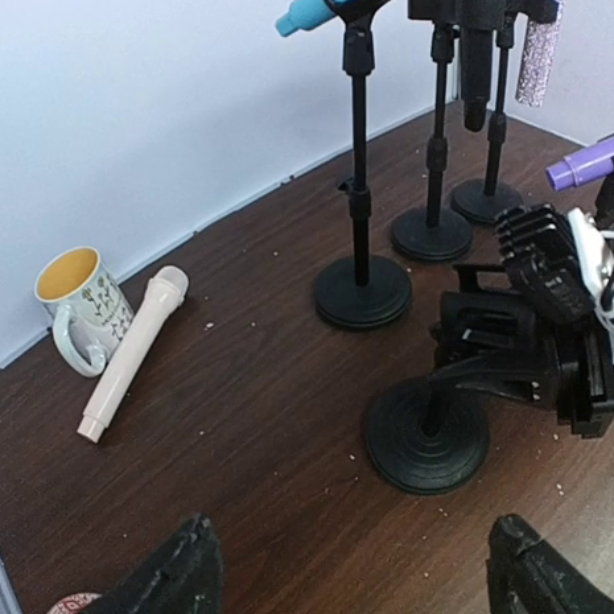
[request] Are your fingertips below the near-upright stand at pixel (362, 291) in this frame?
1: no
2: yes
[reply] 2
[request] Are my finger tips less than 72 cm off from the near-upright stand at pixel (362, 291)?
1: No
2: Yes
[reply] 2
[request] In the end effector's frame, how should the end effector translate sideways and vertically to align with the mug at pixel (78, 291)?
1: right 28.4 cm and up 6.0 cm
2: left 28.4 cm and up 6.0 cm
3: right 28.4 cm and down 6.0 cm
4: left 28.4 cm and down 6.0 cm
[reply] 4
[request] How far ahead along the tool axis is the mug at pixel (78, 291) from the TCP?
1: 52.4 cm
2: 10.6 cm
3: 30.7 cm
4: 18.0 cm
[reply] 3
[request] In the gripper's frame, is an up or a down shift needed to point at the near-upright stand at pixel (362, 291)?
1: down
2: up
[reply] 1
